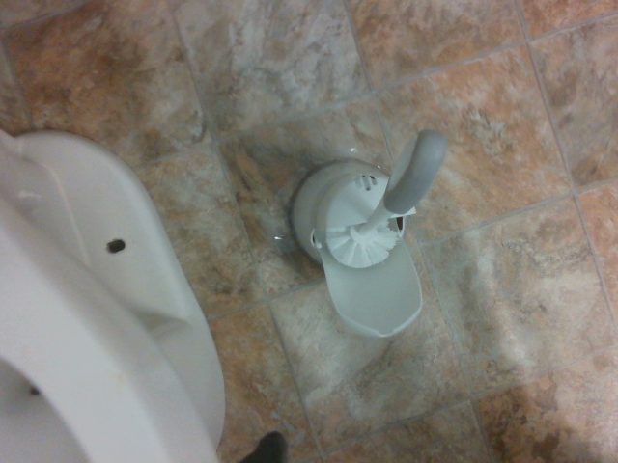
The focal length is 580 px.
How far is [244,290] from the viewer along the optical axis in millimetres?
704

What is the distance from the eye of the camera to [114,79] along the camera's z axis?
694mm

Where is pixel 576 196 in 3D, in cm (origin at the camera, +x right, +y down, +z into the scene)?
(32.8, -3.5, 72.7)

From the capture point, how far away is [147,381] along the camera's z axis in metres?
0.349

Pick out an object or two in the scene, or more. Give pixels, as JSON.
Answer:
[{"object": "white toilet brush", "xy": [386, 207]}]

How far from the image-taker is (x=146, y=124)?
0.696 meters

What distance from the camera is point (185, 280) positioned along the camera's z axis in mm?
699

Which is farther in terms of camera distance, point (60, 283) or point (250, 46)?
point (250, 46)

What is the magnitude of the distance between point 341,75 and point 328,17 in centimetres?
7.1

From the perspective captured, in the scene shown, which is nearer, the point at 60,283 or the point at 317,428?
the point at 60,283

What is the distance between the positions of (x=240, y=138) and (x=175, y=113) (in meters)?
0.083

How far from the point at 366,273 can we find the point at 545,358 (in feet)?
0.941

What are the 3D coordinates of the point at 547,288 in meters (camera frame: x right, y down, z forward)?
(0.292, 0.079, 0.725)

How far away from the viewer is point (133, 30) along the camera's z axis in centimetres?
69.7

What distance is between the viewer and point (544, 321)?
2.382ft

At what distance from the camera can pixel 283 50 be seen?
27.84 inches

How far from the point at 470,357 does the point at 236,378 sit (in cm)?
28.7
